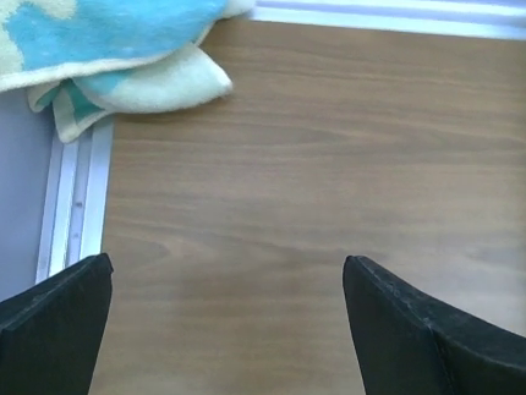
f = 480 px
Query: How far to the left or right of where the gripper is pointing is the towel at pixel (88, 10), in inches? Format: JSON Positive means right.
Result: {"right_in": -2.5}
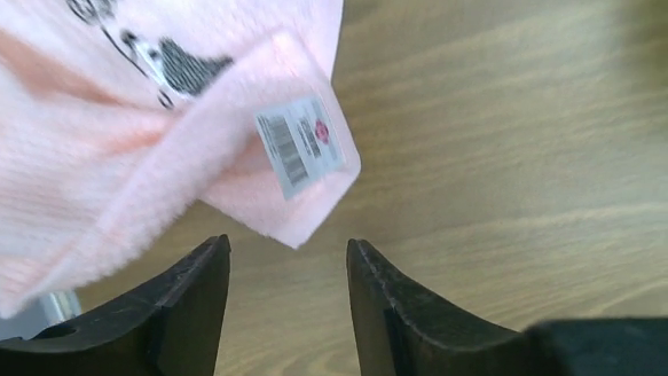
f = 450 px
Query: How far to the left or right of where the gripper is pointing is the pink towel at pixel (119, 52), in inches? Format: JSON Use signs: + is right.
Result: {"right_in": -2.8}
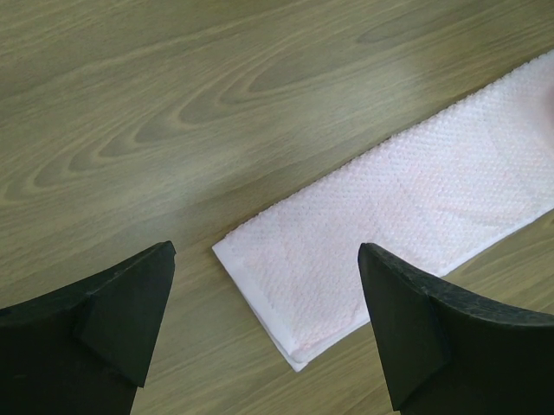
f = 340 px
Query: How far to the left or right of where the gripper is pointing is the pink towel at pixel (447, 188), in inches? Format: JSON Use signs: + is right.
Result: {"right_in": 5.8}
